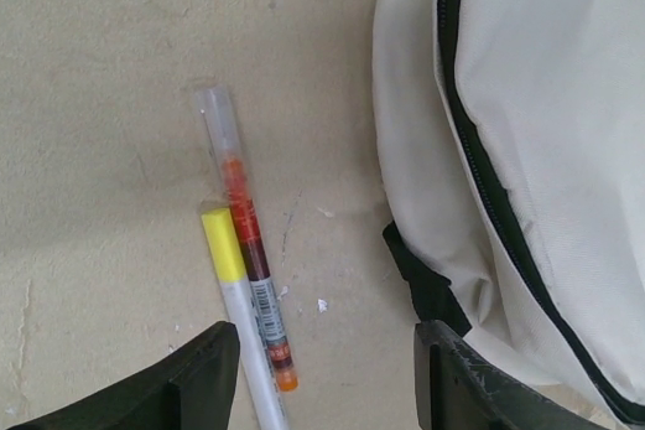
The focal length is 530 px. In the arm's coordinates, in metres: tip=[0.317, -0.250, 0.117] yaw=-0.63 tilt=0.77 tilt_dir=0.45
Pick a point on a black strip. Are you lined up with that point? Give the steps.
Black strip: at (635, 414)
Going straight down, the gripper lands at: (249, 266)
Error right in the image ≈ 0.174 m
Error up in the image ≈ -0.076 m
Image right, in the arm's axes = (cos(yaw), sin(yaw)) = (cos(-0.63), sin(-0.63)) = (0.808, -0.589)
Image up, in the arm's axes = (-sin(yaw), cos(yaw)) = (0.589, 0.808)
Move = error right × image right + error up × image up = 0.174 × (0.808, -0.589) + (-0.076) × (0.589, 0.808) = (0.096, -0.164) m
New position = tip + move = (0.317, -0.250) + (0.096, -0.164) = (0.413, -0.414) m
Distance to move = √(0.096² + (-0.164)²) = 0.190 m
Lined up (within 0.02 m)? 0.190 ≥ 0.02, so no
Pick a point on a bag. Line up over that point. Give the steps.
Bag: at (628, 117)
Going straight down, the gripper lands at: (249, 266)
Error right in the image ≈ 0.170 m
Error up in the image ≈ 0.068 m
Image right, in the arm's axes = (cos(yaw), sin(yaw)) = (cos(-0.63), sin(-0.63)) = (0.808, -0.589)
Image up, in the arm's axes = (-sin(yaw), cos(yaw)) = (0.589, 0.808)
Move = error right × image right + error up × image up = 0.170 × (0.808, -0.589) + 0.068 × (0.589, 0.808) = (0.177, -0.045) m
New position = tip + move = (0.317, -0.250) + (0.177, -0.045) = (0.494, -0.295) m
Distance to move = √(0.177² + (-0.045)²) = 0.183 m
Already lined up (within 0.02 m)? 0.183 ≥ 0.02, so no
